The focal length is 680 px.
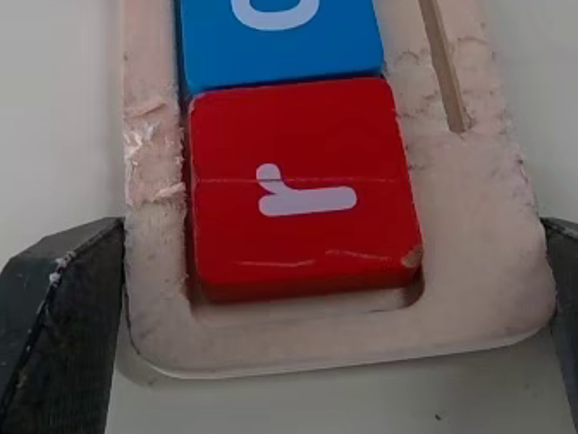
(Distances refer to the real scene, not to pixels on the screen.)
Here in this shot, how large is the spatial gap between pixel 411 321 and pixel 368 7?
50 millimetres

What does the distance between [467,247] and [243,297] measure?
0.033m

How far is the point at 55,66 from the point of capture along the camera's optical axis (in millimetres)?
117

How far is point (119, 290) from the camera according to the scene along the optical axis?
0.095m

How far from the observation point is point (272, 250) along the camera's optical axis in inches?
3.60

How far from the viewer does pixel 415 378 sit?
9.7cm

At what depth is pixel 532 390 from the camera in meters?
0.096

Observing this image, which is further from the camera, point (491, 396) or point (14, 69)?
point (14, 69)

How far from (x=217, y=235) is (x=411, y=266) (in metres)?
0.026

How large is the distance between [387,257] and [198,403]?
3.3 centimetres

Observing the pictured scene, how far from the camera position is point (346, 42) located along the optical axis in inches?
4.15

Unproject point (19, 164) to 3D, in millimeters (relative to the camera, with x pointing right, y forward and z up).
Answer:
(-44, 110, 9)

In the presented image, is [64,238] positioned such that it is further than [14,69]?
No

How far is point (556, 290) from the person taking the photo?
96 millimetres

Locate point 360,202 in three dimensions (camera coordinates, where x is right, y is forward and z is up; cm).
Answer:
(1.0, 9.3, 0.2)

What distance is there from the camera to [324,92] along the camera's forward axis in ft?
0.335

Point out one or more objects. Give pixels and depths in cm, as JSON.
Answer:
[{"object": "glossy red block", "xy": [298, 190], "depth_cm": 9.4}, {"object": "blue block", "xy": [274, 4], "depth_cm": 10.9}]
